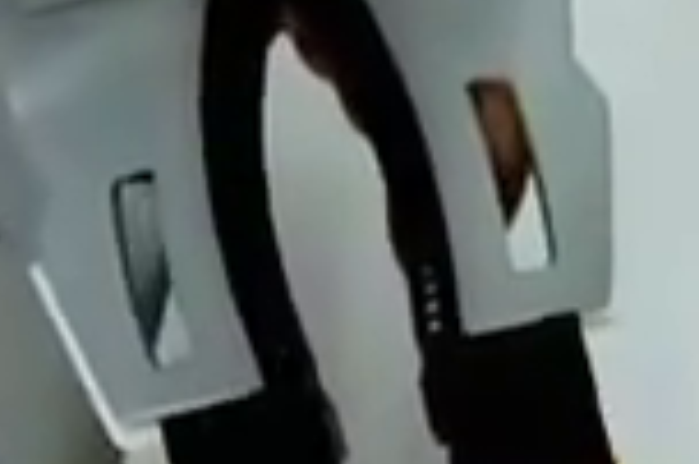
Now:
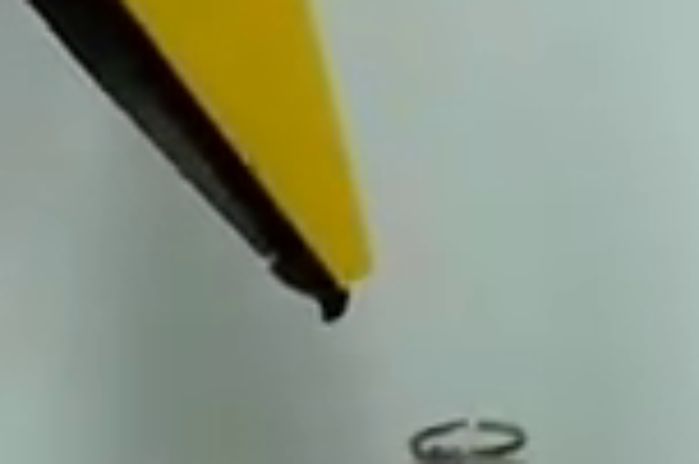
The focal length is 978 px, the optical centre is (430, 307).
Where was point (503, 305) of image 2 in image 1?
out of view
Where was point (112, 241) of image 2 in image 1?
hidden
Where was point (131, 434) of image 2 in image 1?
out of view
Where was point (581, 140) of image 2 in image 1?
out of view
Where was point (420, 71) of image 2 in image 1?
[648, 306]
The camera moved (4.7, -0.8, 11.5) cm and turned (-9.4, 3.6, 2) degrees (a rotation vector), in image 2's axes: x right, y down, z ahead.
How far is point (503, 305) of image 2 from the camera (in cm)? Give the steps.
Same point in image 1: out of view, so can't triangulate
Depth ≈ 14.8 cm
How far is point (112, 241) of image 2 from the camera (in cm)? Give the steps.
Same point in image 1: hidden, so can't triangulate
Depth ≈ 15.2 cm
